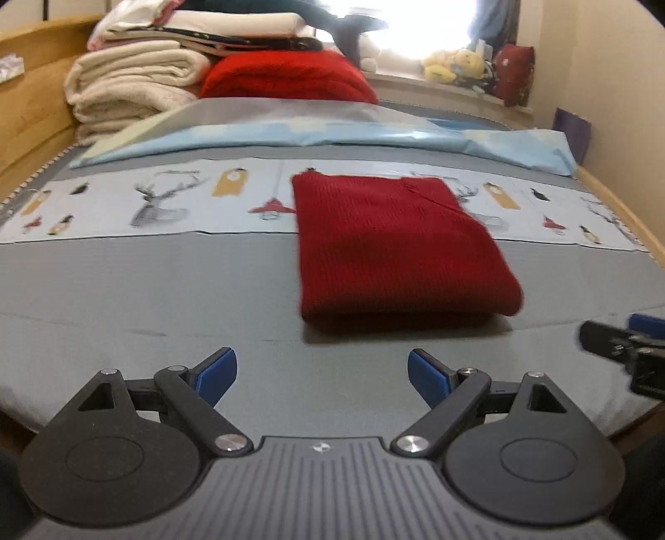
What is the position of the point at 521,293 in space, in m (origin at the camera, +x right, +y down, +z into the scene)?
(0.237, 0.018, 0.318)

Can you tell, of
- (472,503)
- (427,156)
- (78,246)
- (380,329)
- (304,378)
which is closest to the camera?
(472,503)

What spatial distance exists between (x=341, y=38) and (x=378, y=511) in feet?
4.155

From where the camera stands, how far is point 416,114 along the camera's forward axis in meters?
1.164

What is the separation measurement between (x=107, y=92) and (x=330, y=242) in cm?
107.5

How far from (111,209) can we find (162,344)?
41.1 centimetres

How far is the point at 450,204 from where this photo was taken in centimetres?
42.2

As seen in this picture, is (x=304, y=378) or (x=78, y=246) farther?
(x=78, y=246)

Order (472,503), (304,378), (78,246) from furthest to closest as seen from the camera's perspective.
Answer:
(78,246), (304,378), (472,503)

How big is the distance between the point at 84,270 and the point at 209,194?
0.287 metres

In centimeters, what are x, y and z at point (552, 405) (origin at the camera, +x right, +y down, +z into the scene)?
(7.0, 3.9, 7.0)

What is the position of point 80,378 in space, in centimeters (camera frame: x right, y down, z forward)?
(-28.8, 11.8, 26.5)

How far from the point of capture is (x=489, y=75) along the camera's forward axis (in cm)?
124.4

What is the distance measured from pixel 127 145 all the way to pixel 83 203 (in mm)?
313

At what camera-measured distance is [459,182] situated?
2.218 ft

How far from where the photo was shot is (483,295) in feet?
1.023

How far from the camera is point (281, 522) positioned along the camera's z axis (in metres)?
0.039

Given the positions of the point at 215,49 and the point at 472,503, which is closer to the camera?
the point at 472,503

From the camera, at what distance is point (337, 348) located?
33.1 centimetres

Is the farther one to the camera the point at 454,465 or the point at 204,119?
the point at 204,119

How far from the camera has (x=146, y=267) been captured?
1.351ft

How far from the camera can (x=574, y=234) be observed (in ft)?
1.796

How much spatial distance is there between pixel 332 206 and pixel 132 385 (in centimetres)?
34.1
